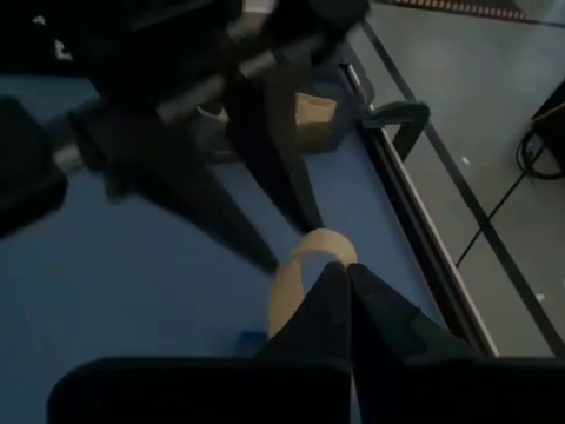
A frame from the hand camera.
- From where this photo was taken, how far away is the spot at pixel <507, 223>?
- Around 1648 mm.
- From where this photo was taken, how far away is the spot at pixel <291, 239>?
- Around 368 mm.
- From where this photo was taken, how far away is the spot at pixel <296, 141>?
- Around 169 mm.
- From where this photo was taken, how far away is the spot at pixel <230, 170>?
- Around 404 mm.
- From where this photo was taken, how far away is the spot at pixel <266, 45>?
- Around 170 mm.
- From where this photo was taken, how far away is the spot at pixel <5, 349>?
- Around 273 mm.
